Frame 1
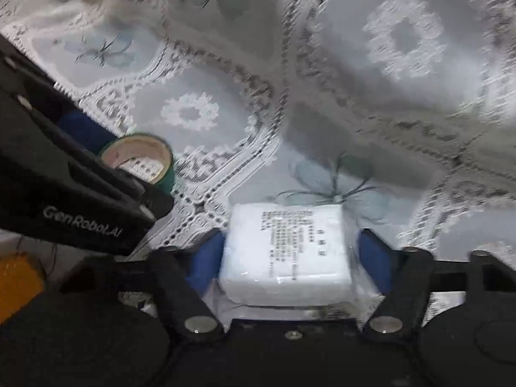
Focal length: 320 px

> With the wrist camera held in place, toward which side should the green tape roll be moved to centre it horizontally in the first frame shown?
right
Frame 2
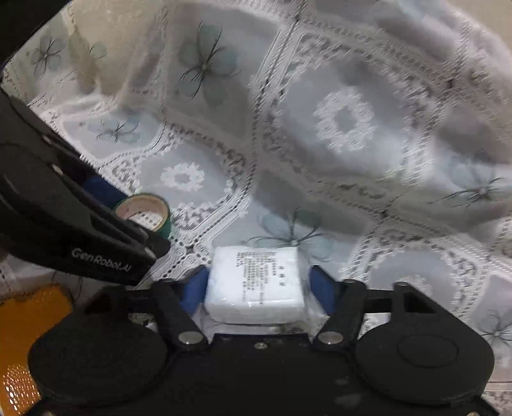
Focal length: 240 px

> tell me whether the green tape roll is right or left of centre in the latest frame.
left
